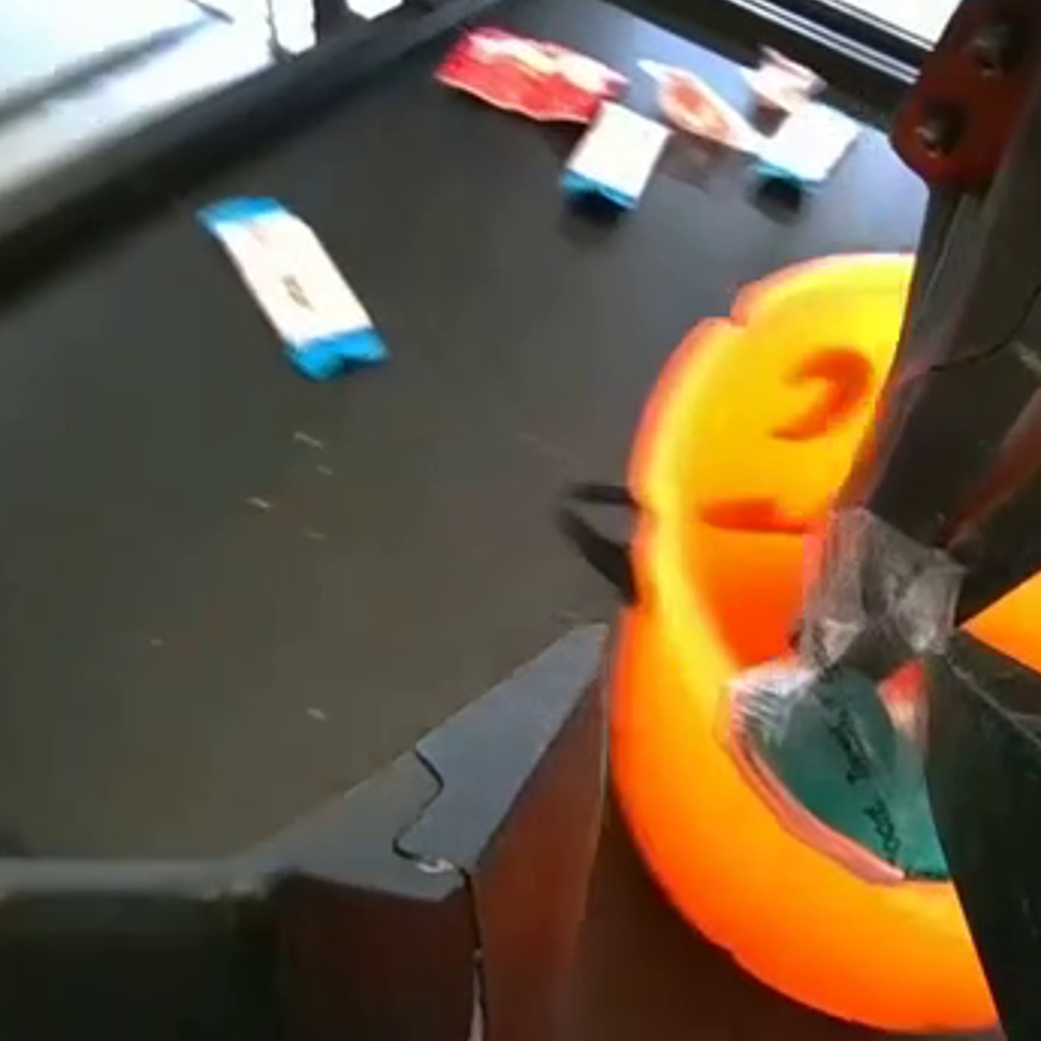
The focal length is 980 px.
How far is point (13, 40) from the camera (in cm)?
186.2
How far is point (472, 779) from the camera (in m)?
0.07
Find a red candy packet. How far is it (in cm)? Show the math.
Location: (529, 76)
Opposite edges: (451, 52), (603, 100)
Apparent size = sqrt((603 - 451)**2 + (100 - 52)**2) = 159 px
Actual size ~ 8.6 cm
Depth = focal length * actual size / apparent size = 980 * 8.6 / 159 = 53.0 cm
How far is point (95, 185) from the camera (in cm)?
39.0
